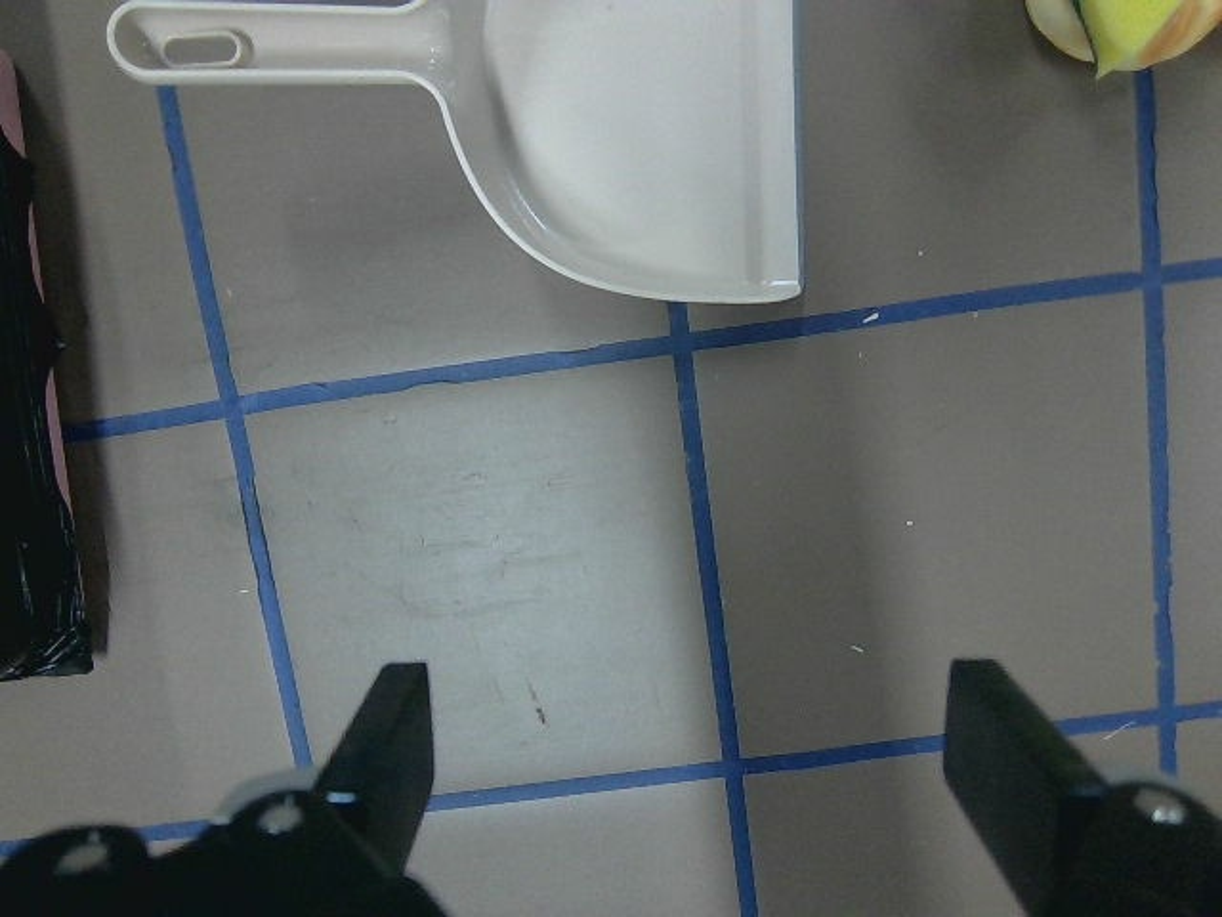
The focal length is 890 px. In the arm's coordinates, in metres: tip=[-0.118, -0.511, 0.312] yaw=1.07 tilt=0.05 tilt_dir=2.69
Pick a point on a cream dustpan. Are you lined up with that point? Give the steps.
Cream dustpan: at (631, 136)
Where the gripper would land: (664, 438)
Offset right in the image: about -0.015 m
Offset up in the image: about 0.151 m
Image right, in the arm's axes = (cos(yaw), sin(yaw)) = (cos(1.07), sin(1.07)) = (0.480, 0.877)
Image up, in the arm's axes = (-sin(yaw), cos(yaw)) = (-0.877, 0.480)
Move = offset right * image right + offset up * image up = -0.015 * (0.480, 0.877) + 0.151 * (-0.877, 0.480) = (-0.140, 0.059) m
Goal = tip + move = (-0.118, -0.511) + (-0.140, 0.059) = (-0.258, -0.452) m
Distance to move = sqrt((-0.140)^2 + 0.059^2) = 0.152 m
Lined up (within 0.02 m)? 0.152 >= 0.02, so no
